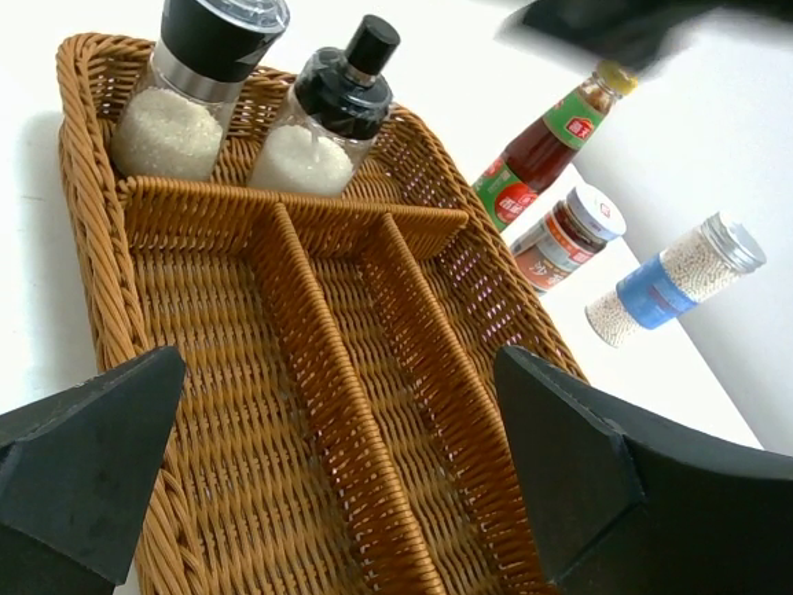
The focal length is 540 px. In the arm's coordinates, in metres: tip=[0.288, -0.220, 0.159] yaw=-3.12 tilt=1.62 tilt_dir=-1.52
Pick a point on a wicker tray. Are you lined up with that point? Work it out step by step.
Wicker tray: pixel (337, 484)
Going straight down, the gripper lands at: (186, 517)
Gap right in the picture ≈ 0.070 m
Gap up in the picture ≈ 0.027 m
Picture right, in the arm's axes = (cos(yaw), sin(yaw)) = (cos(-3.12), sin(-3.12)) = (-1.000, -0.022)
Picture up, in the arm's axes = (-sin(yaw), cos(yaw)) = (0.022, -1.000)
Move = gap right × picture right + gap up × picture up = 0.070 × (-1.000, -0.022) + 0.027 × (0.022, -1.000) = (-0.069, -0.029) m
New position = tip + move = (0.288, -0.220) + (-0.069, -0.029) = (0.219, -0.249) m
Distance to move = √((-0.069)² + (-0.029)²) = 0.075 m
Lined up (within 0.02 m)? 0.075 ≥ 0.02, so no
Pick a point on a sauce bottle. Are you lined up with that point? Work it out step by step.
Sauce bottle: pixel (532, 161)
Going straight down, the gripper lands at: (186, 517)
Gap right in the picture ≈ 0.198 m
Gap up in the picture ≈ 0.295 m
Picture right, in the arm's axes = (cos(yaw), sin(yaw)) = (cos(-3.12), sin(-3.12)) = (-1.000, -0.022)
Picture up, in the arm's axes = (-sin(yaw), cos(yaw)) = (0.022, -1.000)
Move = gap right × picture right + gap up × picture up = 0.198 × (-1.000, -0.022) + 0.295 × (0.022, -1.000) = (-0.192, -0.299) m
New position = tip + move = (0.288, -0.220) + (-0.192, -0.299) = (0.096, -0.519) m
Distance to move = √((-0.192)² + (-0.299)²) = 0.355 m
Lined up (within 0.02 m)? 0.355 ≥ 0.02, so no
